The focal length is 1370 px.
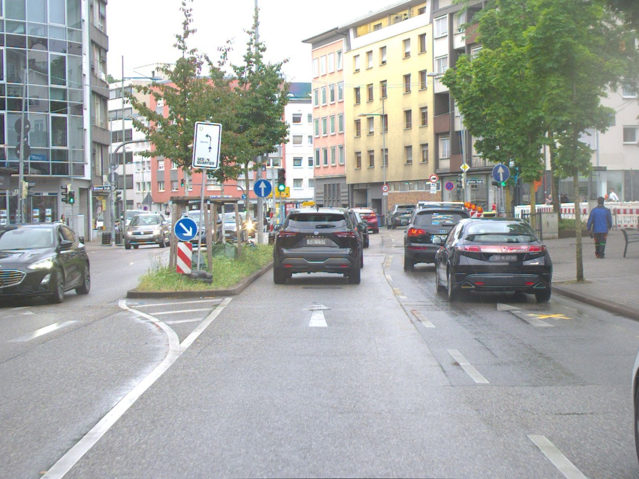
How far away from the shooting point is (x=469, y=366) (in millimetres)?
13597

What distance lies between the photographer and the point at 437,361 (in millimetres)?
14018

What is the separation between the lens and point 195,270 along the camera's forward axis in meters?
24.8

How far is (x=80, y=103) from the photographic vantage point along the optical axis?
6833cm

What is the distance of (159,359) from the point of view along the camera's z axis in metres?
14.0

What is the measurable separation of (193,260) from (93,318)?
5.86 metres

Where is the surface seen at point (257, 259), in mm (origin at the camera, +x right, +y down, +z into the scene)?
(-1477, 466, 32493)

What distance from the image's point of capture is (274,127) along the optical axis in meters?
32.7

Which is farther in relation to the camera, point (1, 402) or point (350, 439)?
point (1, 402)

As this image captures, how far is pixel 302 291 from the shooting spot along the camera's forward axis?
24917 mm

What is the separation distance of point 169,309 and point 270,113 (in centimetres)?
1953

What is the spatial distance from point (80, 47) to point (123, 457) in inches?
2428

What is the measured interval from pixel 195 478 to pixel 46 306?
14.7 meters

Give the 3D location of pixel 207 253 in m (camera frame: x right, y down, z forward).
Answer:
(-2.23, 0.27, 27.35)

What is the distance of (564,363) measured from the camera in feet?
45.4

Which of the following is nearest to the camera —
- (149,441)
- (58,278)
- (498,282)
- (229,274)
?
(149,441)

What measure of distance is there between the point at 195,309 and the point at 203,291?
12.0ft

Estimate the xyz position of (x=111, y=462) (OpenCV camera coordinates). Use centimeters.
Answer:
(-127, 135, 836)

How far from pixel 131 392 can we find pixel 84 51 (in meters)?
59.2

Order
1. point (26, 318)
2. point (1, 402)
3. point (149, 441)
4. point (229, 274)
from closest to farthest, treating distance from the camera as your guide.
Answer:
point (149, 441), point (1, 402), point (26, 318), point (229, 274)

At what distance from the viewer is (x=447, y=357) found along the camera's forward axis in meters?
14.6

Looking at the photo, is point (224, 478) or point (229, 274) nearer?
point (224, 478)

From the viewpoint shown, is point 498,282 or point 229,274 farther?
point 229,274
